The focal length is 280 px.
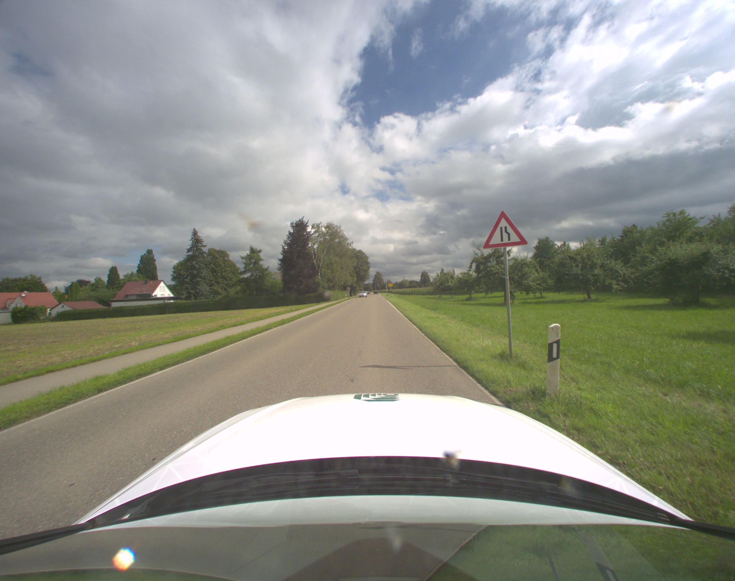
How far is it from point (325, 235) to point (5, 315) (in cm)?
9157

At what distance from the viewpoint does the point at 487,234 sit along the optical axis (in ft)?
18.6

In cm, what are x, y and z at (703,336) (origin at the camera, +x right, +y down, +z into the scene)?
(1080, 154, 897)

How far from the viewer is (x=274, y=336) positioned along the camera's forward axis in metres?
9.98

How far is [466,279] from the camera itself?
38.0 m

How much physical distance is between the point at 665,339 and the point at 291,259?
2440 inches

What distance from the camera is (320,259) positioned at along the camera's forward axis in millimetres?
71558

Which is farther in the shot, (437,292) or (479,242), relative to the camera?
(437,292)

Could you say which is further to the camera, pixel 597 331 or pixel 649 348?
pixel 597 331

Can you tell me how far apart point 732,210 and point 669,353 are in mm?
47974

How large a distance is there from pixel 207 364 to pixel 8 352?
20974 millimetres

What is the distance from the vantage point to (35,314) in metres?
74.4

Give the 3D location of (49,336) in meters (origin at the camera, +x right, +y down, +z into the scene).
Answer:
(-30.39, 4.45, 25.86)

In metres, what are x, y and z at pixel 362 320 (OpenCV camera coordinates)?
(-0.50, 1.58, 13.81)

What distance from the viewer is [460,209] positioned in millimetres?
5588

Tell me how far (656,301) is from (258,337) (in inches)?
1242

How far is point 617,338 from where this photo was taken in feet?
25.5

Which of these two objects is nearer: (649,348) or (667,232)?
(649,348)

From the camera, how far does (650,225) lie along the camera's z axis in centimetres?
4371

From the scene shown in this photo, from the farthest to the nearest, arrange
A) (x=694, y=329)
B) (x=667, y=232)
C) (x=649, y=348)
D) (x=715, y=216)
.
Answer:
(x=667, y=232) → (x=715, y=216) → (x=694, y=329) → (x=649, y=348)

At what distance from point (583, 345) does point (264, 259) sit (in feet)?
243

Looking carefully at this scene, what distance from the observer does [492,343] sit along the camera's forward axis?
7.31 metres

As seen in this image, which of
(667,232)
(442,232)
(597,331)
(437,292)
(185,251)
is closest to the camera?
(442,232)
